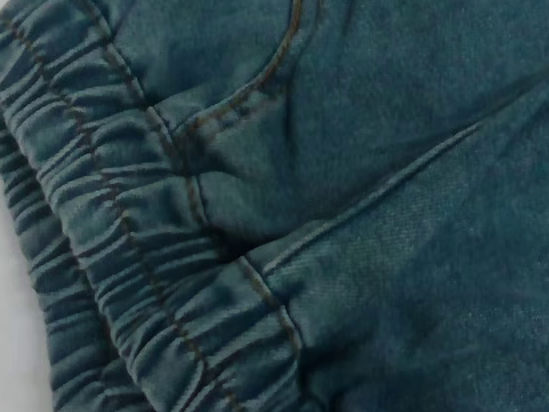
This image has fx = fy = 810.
Depth reading at the point at x=220, y=86?
Answer: Depth: 262 mm.
What's the z-distance of the point at x=296, y=287 from the camera?
Answer: 236 mm, roughly.
Quick one: depth of the point at x=467, y=63?
Answer: Depth: 271 mm.
How far is the point at x=289, y=132 from where the picture was taken?
Answer: It's 261 mm away.
